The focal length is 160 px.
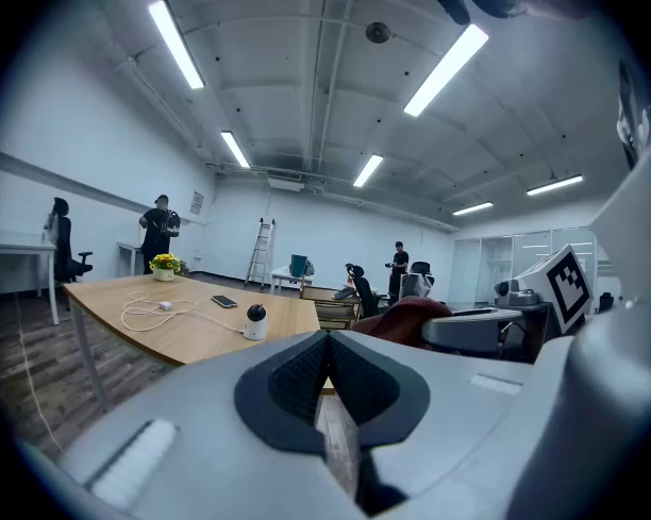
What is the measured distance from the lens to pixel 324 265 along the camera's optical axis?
4.434m

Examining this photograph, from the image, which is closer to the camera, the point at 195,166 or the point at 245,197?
the point at 195,166

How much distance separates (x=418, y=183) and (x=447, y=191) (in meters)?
1.130

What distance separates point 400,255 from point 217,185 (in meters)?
5.412

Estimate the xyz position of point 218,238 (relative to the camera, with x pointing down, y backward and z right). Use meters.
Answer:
(-0.583, -4.051, -3.029)

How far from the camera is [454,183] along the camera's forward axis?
3611 millimetres

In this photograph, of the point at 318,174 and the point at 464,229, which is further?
the point at 464,229

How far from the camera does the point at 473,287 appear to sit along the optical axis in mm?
3990

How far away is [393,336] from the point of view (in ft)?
0.483

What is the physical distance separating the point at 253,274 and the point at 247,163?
2.794 m

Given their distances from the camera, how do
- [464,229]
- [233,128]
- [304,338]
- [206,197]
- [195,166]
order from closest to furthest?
[304,338] → [233,128] → [195,166] → [206,197] → [464,229]

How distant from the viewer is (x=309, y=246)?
4.404 metres

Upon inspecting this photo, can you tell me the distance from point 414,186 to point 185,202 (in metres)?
6.252

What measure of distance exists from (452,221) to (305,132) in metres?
5.587

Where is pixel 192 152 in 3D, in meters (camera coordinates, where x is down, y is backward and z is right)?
(-2.403, -2.572, -3.038)

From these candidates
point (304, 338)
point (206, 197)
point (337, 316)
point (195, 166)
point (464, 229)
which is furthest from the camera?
point (464, 229)

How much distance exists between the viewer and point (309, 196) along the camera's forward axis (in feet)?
14.619

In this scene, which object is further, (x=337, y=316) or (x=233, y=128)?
(x=233, y=128)

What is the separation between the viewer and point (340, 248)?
450.3cm

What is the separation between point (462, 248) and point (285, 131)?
6.314m

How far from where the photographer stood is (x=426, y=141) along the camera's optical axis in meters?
2.490

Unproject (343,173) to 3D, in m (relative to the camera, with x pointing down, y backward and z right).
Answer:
(-2.487, -4.261, 0.506)

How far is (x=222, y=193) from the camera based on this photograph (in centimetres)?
407.4
